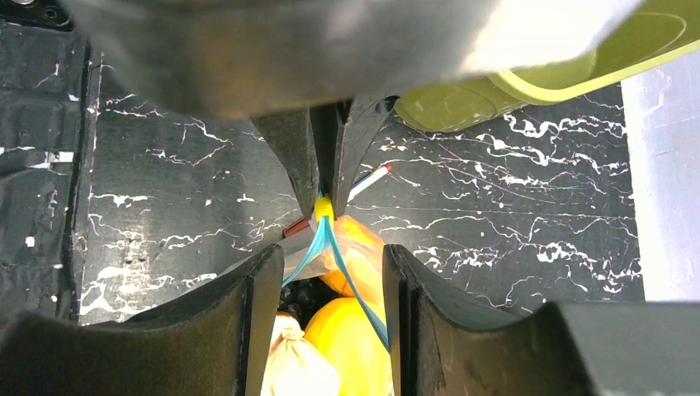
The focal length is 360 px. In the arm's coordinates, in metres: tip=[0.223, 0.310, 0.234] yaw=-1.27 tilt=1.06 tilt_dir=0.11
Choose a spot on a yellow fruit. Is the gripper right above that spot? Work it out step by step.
Yellow fruit: at (341, 334)
Where the gripper would land: (325, 243)
Offset right in the picture ≈ 0.040 m
Offset up in the picture ≈ -0.060 m
Picture right, in the arm's axes = (cos(yaw), sin(yaw)) = (cos(-1.27), sin(-1.27)) = (0.296, -0.955)
Picture up, in the arm's axes = (-sin(yaw), cos(yaw)) = (0.955, 0.296)
Move = offset right × picture right + offset up × picture up = 0.040 × (0.296, -0.955) + (-0.060) × (0.955, 0.296) = (-0.045, -0.056) m
New position = tip + move = (0.223, 0.310) + (-0.045, -0.056) = (0.178, 0.254) m
Length of the move = √((-0.045)² + (-0.056)²) = 0.072 m
Lined up (within 0.02 m)? 0.072 ≥ 0.02, so no
